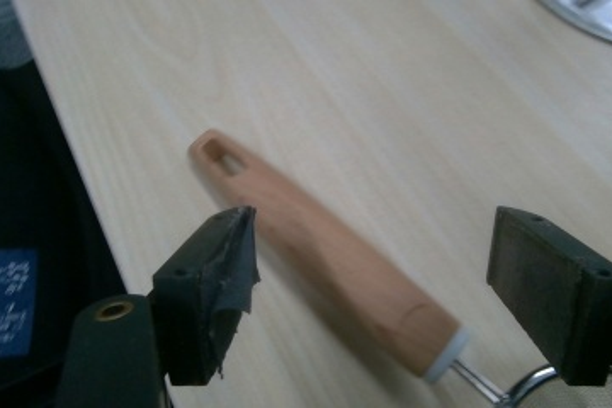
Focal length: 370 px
real length of the handle? [metres] No need to be exact. Answer in JSON.
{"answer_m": 0.12}
For a two-finger grasp, how wide is the handle? [metres] No need to be exact. Answer in JSON.
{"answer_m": 0.02}
Please tell me the depth of the handle as seen from the camera. [metres] No need to be exact. Answer in JSON.
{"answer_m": 0.10}
